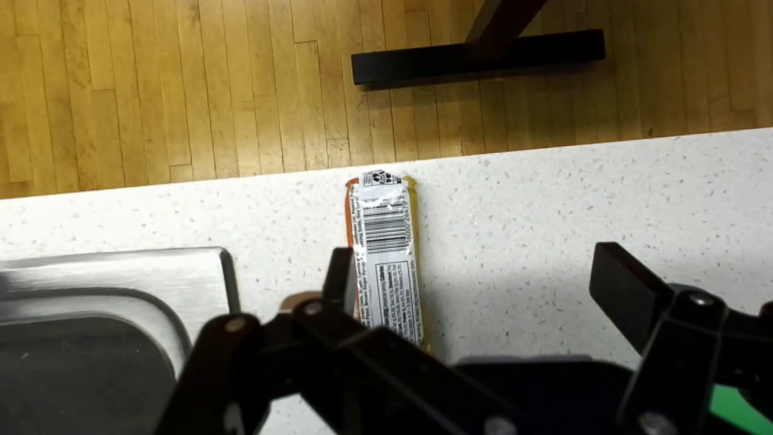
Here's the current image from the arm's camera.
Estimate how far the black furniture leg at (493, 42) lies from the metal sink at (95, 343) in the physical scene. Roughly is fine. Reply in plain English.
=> About 87 cm, straight-line.
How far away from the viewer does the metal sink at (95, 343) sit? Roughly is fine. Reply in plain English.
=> It's 28 cm away.
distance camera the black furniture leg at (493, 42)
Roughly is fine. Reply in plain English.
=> About 92 cm from the camera.
